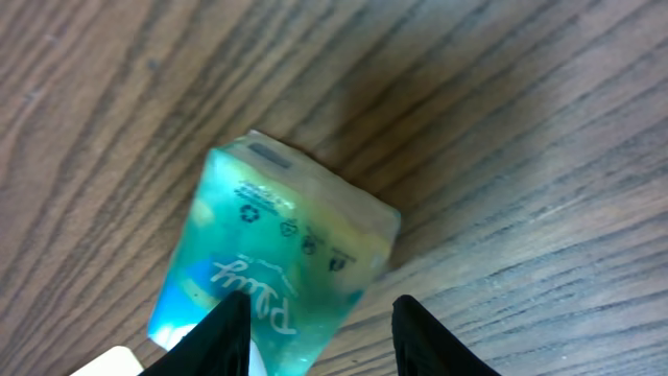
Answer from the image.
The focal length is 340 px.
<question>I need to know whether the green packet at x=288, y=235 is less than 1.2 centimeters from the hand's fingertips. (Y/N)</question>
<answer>N.</answer>
